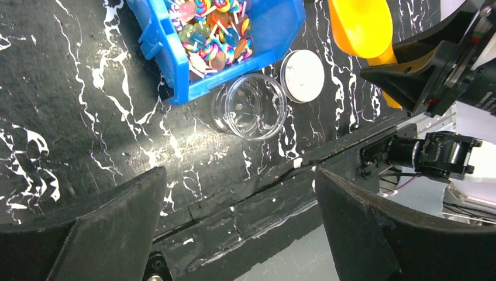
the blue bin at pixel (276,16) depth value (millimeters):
285
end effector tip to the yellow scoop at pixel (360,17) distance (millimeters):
233
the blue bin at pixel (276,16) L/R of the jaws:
right
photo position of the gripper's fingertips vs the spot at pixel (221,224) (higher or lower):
higher
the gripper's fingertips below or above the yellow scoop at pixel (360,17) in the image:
below
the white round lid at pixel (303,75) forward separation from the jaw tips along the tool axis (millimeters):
259
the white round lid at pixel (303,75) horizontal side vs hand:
right
